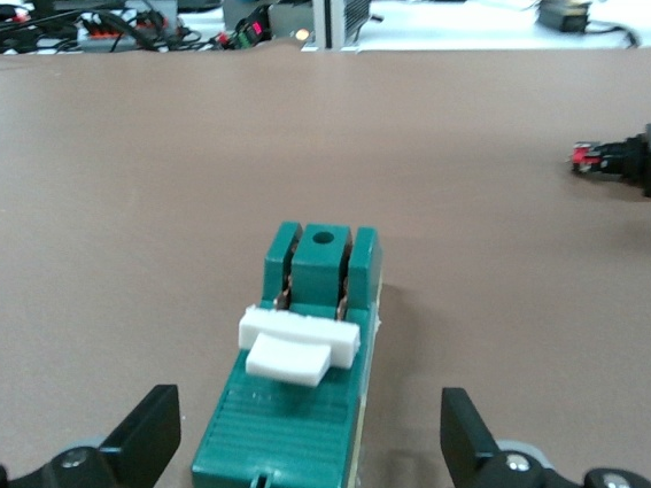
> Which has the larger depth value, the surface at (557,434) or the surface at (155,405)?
the surface at (557,434)
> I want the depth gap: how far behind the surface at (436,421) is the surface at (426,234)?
approx. 9.9 centimetres
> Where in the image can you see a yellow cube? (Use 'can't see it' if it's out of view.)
can't see it
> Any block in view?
yes
